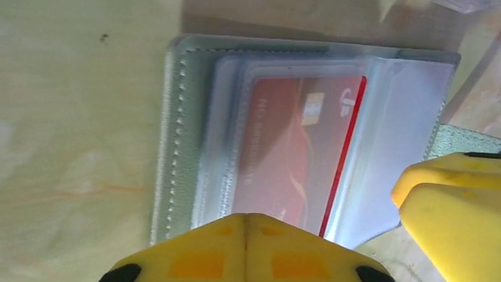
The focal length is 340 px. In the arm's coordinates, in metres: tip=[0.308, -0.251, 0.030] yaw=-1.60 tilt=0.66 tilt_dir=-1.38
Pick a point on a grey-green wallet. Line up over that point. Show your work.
Grey-green wallet: at (182, 139)
Going straight down, the gripper lands at: (229, 195)
Error right in the picture ≈ -0.012 m
Error up in the picture ≈ 0.020 m
Picture right, in the arm's axes = (cos(yaw), sin(yaw)) = (cos(-1.60), sin(-1.60)) = (-0.029, -1.000)
Picture up, in the arm's axes = (-sin(yaw), cos(yaw)) = (1.000, -0.029)
Move = error right * picture right + error up * picture up = -0.012 * (-0.029, -1.000) + 0.020 * (1.000, -0.029) = (0.020, 0.011) m
Goal = tip + move = (0.308, -0.251) + (0.020, 0.011) = (0.328, -0.240) m
Distance to move = sqrt(0.020^2 + 0.011^2) = 0.023 m
Lined up to begin with (within 0.02 m)? 0.023 >= 0.02, so no
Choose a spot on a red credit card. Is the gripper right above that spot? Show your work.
Red credit card: at (299, 143)
Going straight down, the gripper lands at: (229, 195)
Error right in the picture ≈ 0.026 m
Error up in the picture ≈ 0.010 m
Picture right, in the arm's axes = (cos(yaw), sin(yaw)) = (cos(-1.60), sin(-1.60)) = (-0.029, -1.000)
Picture up, in the arm's axes = (-sin(yaw), cos(yaw)) = (1.000, -0.029)
Move = error right * picture right + error up * picture up = 0.026 * (-0.029, -1.000) + 0.010 * (1.000, -0.029) = (0.009, -0.026) m
Goal = tip + move = (0.308, -0.251) + (0.009, -0.026) = (0.317, -0.277) m
Distance to move = sqrt(0.009^2 + (-0.026)^2) = 0.028 m
Lined up (within 0.02 m)? 0.028 >= 0.02, so no
